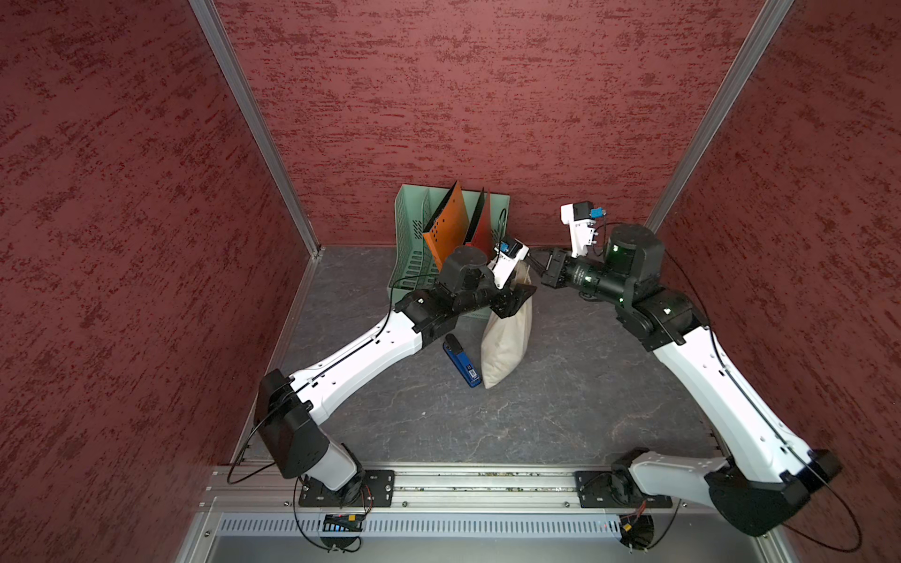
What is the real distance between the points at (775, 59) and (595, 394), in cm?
86.2
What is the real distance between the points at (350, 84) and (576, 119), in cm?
58.8
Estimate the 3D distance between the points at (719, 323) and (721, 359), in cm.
57.3
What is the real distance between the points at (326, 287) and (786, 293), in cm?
120.4
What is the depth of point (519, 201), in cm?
111.7
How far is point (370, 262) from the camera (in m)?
1.21
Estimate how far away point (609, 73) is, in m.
0.82
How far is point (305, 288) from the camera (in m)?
1.16
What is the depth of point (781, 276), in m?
0.72
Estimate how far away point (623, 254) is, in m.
0.47
